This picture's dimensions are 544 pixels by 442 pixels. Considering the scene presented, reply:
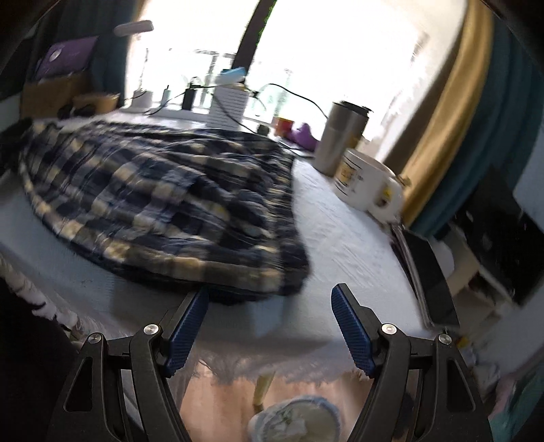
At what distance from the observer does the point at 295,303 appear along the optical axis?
0.515 ft

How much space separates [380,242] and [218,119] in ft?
1.546

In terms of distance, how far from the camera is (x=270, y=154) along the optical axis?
30.8 centimetres

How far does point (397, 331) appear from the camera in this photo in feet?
0.219

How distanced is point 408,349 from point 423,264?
0.232 metres

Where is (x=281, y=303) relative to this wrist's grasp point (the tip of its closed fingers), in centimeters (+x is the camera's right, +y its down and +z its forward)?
(0.8, 1.7, 2.4)

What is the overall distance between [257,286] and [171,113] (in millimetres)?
592

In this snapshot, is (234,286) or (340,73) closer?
(234,286)

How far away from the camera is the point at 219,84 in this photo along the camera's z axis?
0.425 metres

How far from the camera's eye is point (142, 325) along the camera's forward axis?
10.7cm

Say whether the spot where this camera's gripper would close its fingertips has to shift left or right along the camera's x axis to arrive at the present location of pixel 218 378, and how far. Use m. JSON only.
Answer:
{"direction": "left", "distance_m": 0.031}

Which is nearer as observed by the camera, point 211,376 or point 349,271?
point 211,376

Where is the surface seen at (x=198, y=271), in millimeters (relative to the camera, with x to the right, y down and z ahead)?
(-38, 20, 106)

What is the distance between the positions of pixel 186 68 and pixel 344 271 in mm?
2237

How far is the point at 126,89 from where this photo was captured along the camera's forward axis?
44.6cm

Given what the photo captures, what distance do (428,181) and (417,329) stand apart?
0.550 m

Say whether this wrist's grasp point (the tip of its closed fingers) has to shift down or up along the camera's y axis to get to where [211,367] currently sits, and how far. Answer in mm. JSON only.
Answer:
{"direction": "down", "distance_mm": 43}

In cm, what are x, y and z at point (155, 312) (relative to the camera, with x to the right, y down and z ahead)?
(-7.5, 5.2, 11.7)

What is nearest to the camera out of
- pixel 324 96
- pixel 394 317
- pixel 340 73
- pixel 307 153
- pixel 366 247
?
pixel 394 317

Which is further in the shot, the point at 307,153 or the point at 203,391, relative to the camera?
the point at 307,153

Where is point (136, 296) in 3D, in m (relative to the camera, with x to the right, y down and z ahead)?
(-0.091, 0.044, 0.119)

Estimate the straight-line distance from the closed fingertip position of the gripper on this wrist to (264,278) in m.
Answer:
0.015

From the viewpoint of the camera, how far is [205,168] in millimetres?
206

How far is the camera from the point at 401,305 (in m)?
0.182

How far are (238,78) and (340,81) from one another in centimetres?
175.8

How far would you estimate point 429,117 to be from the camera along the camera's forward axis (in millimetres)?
451

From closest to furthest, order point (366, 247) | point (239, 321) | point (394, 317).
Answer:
point (239, 321) < point (394, 317) < point (366, 247)
